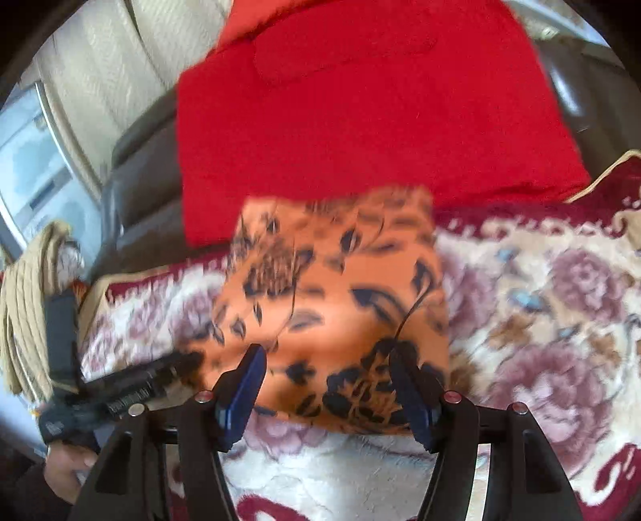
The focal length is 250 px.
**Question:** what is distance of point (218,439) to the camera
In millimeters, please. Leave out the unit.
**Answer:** 63

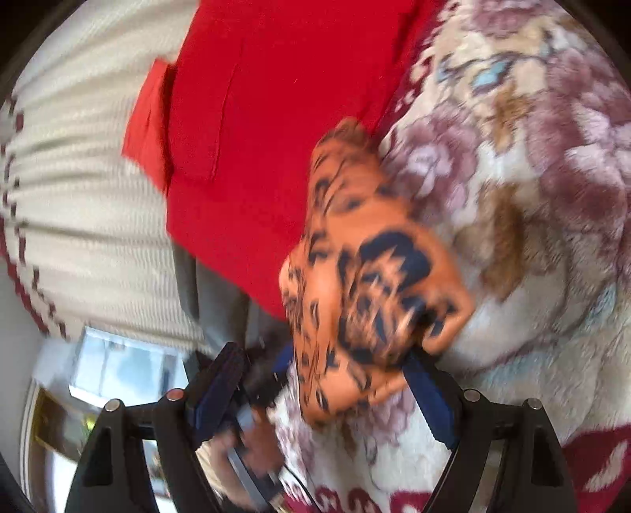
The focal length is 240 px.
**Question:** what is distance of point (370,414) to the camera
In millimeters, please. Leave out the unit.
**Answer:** 178

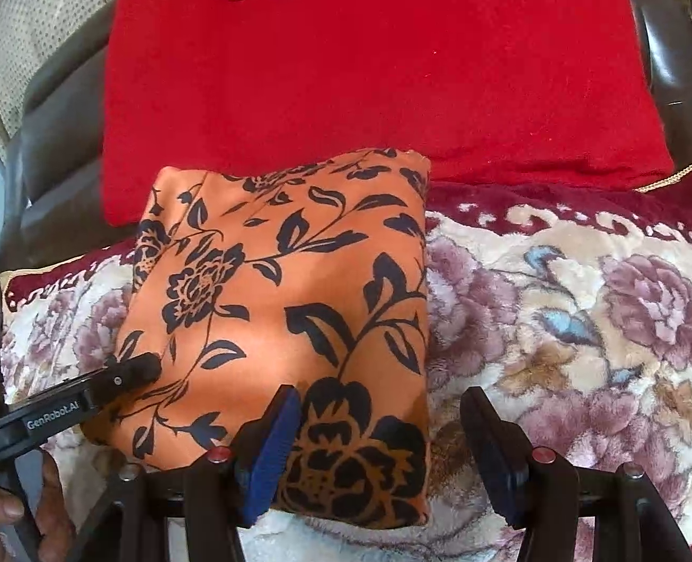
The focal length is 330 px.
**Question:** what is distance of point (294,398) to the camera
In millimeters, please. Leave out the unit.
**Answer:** 110

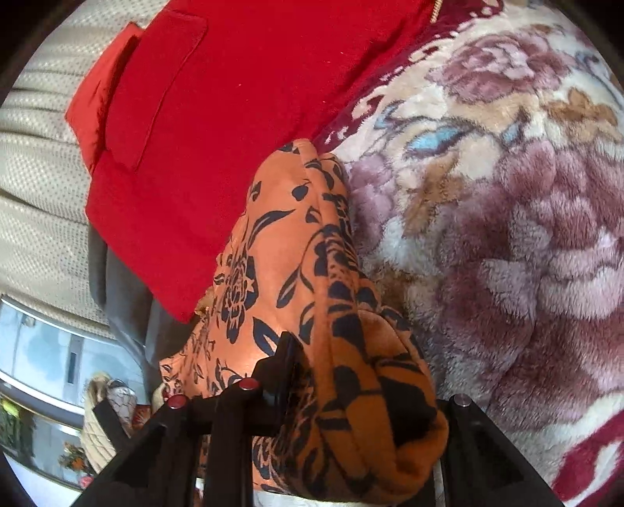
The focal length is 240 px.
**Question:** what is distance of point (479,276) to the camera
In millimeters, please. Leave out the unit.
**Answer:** 100

